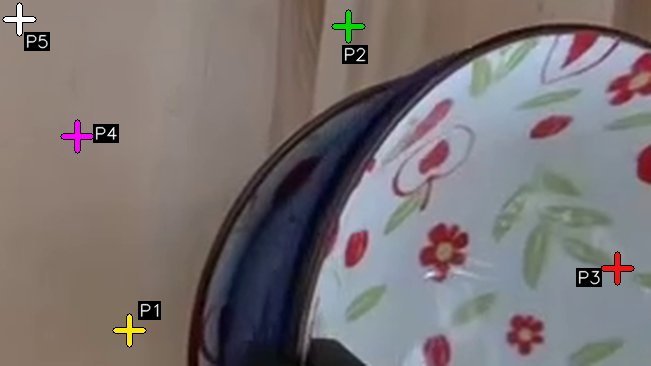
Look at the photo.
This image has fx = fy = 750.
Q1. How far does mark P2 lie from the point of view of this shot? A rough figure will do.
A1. Estimated at 0.22 metres.

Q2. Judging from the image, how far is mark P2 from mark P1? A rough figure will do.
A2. My estimate is 0.10 metres.

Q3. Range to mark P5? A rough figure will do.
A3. Its depth is about 0.19 metres.

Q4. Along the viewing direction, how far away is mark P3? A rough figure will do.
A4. It's about 0.17 metres away.

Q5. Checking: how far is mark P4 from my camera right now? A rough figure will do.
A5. Close to 0.19 metres.

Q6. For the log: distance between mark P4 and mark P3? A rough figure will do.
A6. Around 0.14 metres, point to point.

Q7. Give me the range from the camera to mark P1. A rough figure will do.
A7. It's about 0.19 metres away.

